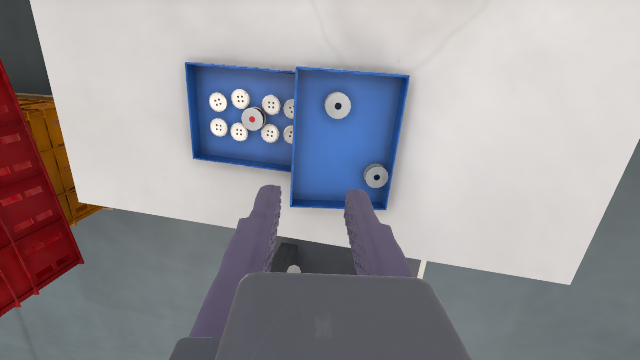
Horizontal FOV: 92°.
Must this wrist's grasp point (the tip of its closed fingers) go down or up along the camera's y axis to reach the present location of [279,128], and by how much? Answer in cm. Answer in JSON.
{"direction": "up", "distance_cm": 6.0}

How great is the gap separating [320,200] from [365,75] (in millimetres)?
118

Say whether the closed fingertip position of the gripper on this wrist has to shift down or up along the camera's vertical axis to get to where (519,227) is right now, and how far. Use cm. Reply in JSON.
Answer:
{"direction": "down", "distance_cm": 3.3}

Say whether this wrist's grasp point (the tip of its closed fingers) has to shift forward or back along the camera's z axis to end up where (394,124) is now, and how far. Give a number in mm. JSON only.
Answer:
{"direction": "forward", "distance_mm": 101}

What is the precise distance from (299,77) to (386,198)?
13.1cm

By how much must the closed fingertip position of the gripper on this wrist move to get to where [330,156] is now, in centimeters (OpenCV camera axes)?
(1.3, -3.3, 11.0)

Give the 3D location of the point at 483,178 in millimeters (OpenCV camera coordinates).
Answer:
(147, -1, 277)

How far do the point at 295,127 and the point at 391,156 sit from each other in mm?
89

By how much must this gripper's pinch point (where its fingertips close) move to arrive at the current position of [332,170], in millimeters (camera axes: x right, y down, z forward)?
(15, -20, 115)

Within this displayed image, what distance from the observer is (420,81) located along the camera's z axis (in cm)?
25.8

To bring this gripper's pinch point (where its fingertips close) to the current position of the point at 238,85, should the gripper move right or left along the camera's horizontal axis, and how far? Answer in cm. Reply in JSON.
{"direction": "left", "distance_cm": 7.1}

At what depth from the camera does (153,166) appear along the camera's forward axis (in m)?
0.34

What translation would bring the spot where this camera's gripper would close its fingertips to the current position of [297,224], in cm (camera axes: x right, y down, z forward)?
(-2.0, 3.6, 16.2)

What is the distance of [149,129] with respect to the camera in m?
0.32

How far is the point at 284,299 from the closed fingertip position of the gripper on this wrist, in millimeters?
125

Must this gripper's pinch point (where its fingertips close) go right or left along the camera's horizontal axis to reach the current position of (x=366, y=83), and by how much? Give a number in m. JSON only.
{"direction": "right", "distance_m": 0.042}

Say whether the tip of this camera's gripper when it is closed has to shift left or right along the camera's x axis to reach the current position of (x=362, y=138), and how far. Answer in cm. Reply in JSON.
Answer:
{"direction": "right", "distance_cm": 4.1}

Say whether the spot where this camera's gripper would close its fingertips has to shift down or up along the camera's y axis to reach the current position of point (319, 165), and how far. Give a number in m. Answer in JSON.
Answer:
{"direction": "up", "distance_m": 0.025}

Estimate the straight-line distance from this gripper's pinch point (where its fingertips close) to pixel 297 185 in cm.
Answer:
12.0

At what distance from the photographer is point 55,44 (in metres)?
0.31
